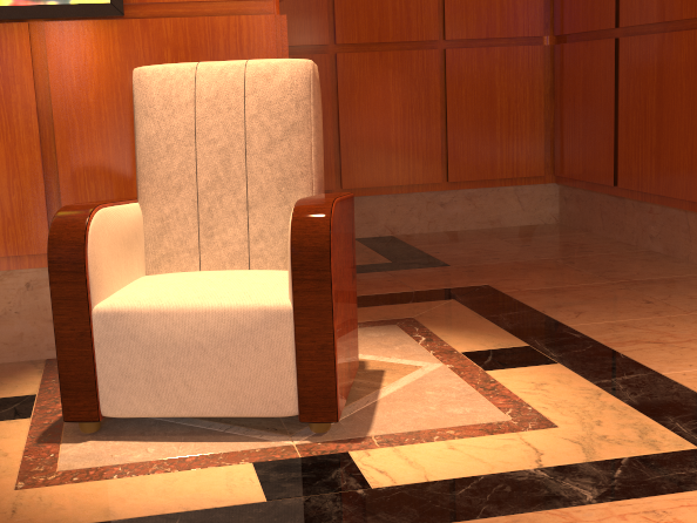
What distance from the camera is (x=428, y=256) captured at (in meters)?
5.30

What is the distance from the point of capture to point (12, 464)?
100 inches

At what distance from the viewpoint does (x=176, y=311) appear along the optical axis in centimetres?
264

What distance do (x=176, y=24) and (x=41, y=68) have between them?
46 cm

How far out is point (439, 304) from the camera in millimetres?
4165

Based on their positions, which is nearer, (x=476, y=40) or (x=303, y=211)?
(x=303, y=211)

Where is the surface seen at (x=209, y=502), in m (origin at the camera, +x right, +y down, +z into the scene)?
(-0.31, 0.53, 2.26)

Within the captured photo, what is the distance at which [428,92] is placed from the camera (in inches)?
233

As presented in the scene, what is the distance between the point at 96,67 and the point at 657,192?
2813 millimetres

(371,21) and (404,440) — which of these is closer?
(404,440)

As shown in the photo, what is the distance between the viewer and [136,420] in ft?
9.35

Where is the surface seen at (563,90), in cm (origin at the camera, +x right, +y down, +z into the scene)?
(122, -97, 595)

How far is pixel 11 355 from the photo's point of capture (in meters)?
3.53

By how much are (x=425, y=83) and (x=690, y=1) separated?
66.3 inches

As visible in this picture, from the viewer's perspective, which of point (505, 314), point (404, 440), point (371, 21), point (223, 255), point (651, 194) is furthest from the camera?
point (371, 21)

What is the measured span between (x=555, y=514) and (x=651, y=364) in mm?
1195

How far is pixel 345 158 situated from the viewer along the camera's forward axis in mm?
5874

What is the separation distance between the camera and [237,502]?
2255 mm

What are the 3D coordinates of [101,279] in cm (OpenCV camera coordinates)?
(-64, 5, 269)

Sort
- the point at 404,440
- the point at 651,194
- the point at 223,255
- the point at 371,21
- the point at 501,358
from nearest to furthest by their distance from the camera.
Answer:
1. the point at 404,440
2. the point at 223,255
3. the point at 501,358
4. the point at 651,194
5. the point at 371,21

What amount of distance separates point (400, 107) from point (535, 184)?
96cm

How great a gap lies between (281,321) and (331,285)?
16 centimetres

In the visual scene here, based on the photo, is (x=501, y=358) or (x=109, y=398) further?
(x=501, y=358)
